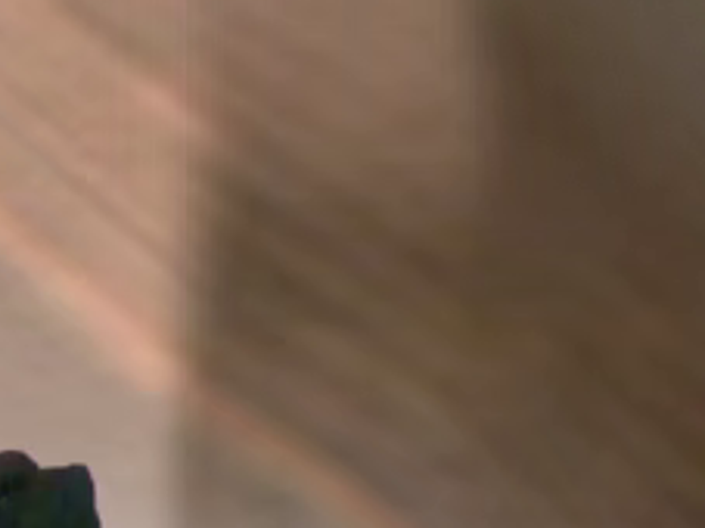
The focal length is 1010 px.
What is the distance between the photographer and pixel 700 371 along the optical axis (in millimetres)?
195

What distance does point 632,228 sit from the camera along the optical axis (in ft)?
0.659

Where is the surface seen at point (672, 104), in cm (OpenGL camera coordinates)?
(6.8, 3.4, -20.7)

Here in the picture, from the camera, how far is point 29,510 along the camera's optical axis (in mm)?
100

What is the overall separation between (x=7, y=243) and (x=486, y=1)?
0.347 ft

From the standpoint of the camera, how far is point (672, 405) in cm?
19.4

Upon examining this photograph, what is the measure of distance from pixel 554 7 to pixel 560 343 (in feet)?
0.237

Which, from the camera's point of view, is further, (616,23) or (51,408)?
(616,23)

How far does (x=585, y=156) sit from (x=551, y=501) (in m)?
0.068

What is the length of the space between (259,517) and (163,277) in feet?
0.154

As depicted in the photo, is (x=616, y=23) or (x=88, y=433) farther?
(x=616, y=23)

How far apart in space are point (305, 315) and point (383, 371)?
18 mm

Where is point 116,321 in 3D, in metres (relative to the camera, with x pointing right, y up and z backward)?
(-0.042, -0.010, -0.194)

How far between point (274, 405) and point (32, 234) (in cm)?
5.5

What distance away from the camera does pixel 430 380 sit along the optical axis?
0.634ft

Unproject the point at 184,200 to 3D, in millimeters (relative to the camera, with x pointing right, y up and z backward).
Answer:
(-31, 13, -199)

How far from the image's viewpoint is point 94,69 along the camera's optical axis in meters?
0.204

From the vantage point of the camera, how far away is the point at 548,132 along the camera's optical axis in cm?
20.5

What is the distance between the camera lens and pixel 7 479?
0.317 feet

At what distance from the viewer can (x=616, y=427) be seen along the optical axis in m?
0.193
